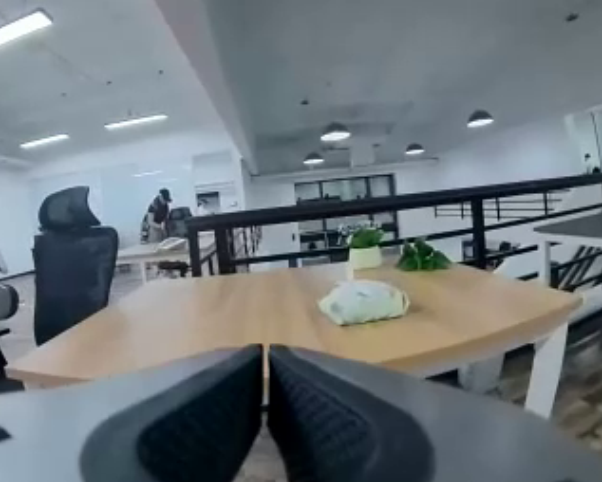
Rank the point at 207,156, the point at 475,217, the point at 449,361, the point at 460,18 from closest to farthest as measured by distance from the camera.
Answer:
the point at 449,361 < the point at 475,217 < the point at 460,18 < the point at 207,156

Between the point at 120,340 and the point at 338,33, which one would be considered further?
the point at 338,33

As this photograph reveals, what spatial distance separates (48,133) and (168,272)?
4246 mm

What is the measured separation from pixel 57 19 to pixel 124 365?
410.4cm

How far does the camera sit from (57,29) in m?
2.215

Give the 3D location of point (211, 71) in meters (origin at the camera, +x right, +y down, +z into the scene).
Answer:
(-0.702, -1.373, 1.999)

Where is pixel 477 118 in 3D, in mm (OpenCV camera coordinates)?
(3461, -2246, 4866)

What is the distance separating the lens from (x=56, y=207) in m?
0.988

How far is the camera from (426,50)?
3.870 metres

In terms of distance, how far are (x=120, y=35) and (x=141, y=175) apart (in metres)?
2.773

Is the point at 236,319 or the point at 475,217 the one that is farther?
the point at 475,217

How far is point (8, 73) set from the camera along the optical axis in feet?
8.271

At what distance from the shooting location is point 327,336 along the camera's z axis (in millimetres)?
571

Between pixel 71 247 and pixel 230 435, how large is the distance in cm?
133.6

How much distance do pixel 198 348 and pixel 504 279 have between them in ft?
2.691

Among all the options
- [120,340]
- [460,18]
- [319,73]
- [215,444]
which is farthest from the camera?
[319,73]

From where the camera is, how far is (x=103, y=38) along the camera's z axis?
8.980 feet

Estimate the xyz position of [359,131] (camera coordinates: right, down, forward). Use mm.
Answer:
(1481, -2628, 6677)

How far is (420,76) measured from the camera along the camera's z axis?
4697mm

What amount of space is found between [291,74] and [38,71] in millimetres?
4117

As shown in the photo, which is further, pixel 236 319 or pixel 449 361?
pixel 236 319

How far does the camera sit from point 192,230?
1.369 metres

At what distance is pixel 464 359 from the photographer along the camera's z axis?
1.584 feet
